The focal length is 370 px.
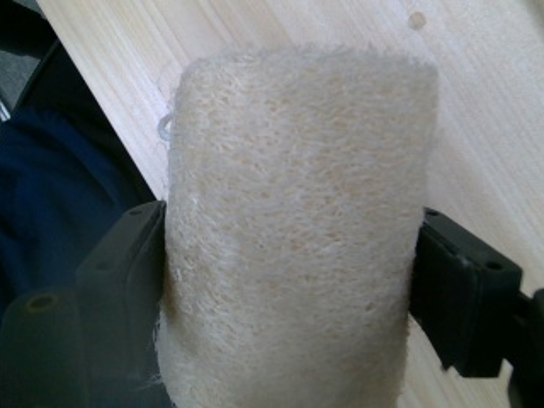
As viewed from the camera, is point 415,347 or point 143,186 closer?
point 415,347

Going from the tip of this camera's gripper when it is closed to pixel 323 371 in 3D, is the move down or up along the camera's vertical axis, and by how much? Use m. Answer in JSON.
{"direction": "down", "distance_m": 0.027}

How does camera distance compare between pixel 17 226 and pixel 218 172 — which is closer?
pixel 218 172

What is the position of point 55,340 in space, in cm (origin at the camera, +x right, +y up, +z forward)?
(-3.3, -2.1, 5.4)

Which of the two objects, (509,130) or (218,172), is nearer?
(218,172)

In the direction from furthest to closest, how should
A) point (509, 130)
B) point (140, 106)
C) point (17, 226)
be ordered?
1. point (17, 226)
2. point (140, 106)
3. point (509, 130)

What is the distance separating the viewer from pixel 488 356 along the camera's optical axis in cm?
7.3

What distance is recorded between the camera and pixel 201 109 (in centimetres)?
6.9

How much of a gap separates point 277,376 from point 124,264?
0.038 m

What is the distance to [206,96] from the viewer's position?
68 mm

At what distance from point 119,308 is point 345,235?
4.4cm

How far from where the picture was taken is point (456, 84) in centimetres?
14.5

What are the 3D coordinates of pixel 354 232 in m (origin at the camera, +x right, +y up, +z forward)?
(0.015, -0.005, 0.070)

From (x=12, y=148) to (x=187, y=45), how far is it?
216 millimetres

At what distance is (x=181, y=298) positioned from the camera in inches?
3.12

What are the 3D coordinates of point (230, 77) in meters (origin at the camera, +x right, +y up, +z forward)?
(-0.007, 0.022, 0.065)

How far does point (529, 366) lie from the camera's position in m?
0.067

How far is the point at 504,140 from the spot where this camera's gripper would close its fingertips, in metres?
0.096

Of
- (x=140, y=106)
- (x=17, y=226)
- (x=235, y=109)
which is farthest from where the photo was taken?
(x=17, y=226)

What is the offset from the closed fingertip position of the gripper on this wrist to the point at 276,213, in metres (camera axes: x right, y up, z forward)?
(0.000, 0.005, -0.045)

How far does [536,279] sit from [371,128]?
0.126 m

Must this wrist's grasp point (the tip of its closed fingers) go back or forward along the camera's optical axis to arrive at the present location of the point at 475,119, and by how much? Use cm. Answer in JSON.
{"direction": "forward", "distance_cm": 3.2}

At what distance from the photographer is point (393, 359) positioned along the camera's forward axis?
81 millimetres

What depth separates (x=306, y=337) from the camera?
7.3cm

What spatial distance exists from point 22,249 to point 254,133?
27.7cm

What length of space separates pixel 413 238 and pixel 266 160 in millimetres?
36

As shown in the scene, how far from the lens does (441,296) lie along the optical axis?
8.0 cm
